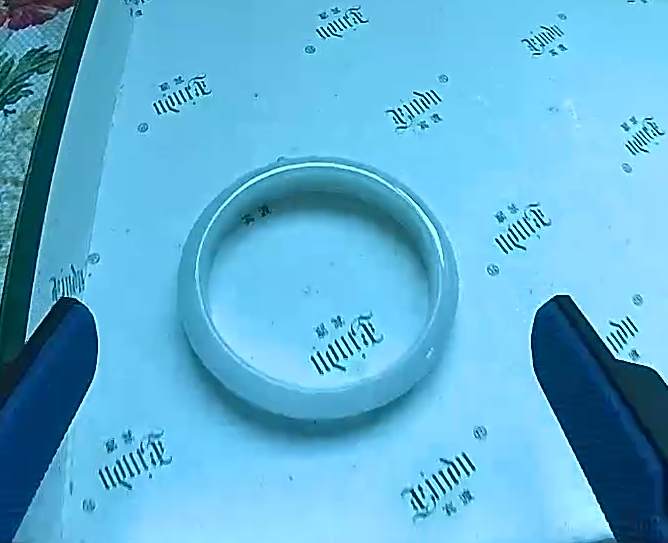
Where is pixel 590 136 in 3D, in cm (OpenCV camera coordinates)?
(8.2, -4.0, 18.0)

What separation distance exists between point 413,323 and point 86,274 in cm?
8.6

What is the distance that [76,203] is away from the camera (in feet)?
0.500

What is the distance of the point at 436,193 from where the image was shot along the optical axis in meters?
0.171

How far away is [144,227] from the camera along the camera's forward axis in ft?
0.533

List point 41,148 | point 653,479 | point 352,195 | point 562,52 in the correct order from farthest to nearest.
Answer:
point 562,52, point 352,195, point 41,148, point 653,479

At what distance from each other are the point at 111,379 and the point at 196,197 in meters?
0.055

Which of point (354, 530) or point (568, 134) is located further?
point (568, 134)

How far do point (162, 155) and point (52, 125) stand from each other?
1.50 inches

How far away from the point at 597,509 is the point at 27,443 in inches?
5.01

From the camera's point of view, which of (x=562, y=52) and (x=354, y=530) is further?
(x=562, y=52)

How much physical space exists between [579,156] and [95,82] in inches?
5.79

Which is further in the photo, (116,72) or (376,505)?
(116,72)

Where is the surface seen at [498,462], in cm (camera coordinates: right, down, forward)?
(3.9, 4.8, 14.2)

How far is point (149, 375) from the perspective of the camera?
0.147 m

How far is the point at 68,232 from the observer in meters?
0.147

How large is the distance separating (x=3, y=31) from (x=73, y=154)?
8.6 cm

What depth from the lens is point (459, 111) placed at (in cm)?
18.2

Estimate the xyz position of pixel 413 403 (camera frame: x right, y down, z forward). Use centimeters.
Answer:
(1.9, 3.3, 14.8)

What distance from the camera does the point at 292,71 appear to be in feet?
0.607

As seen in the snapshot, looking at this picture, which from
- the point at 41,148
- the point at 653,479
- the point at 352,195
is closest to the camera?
the point at 653,479

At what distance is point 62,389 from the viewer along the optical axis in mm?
101

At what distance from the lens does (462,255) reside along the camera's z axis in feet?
0.536
